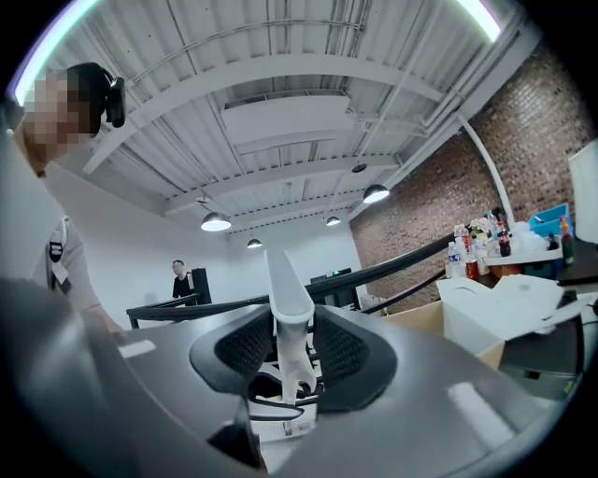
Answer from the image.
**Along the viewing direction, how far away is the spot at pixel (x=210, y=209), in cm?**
364.6cm.

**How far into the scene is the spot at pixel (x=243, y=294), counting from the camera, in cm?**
550.7cm.

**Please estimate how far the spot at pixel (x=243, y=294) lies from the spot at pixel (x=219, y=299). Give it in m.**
1.420m.

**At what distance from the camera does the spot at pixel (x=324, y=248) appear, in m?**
6.112m.

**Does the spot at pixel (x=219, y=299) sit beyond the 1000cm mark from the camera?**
Nope.

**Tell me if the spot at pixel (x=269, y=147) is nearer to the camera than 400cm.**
Yep.

